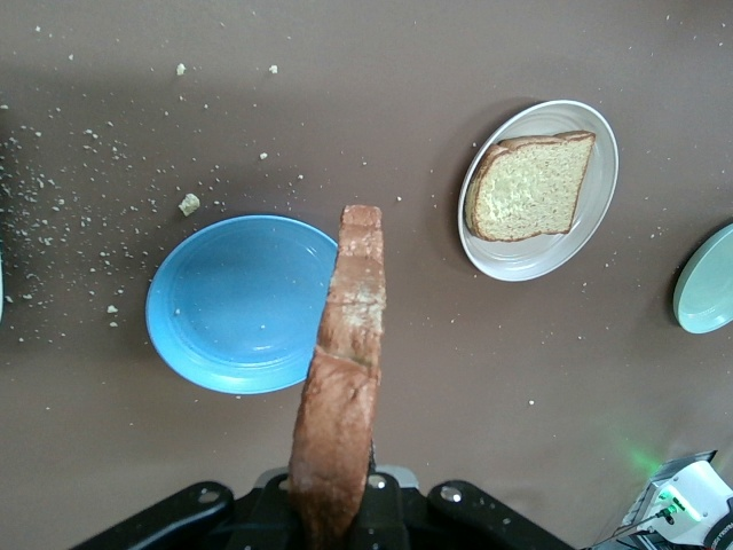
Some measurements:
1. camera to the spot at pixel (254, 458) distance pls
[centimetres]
Looks like 54.3 centimetres.
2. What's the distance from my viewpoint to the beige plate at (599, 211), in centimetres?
50.8 centimetres or so.
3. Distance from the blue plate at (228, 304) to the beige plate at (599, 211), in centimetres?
approx 42.1 centimetres
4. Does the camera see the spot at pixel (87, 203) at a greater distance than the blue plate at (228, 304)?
no
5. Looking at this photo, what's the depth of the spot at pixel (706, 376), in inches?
That's 32.6 inches.
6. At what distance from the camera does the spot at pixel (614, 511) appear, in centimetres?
The spot at pixel (614, 511) sits about 98.7 centimetres away.
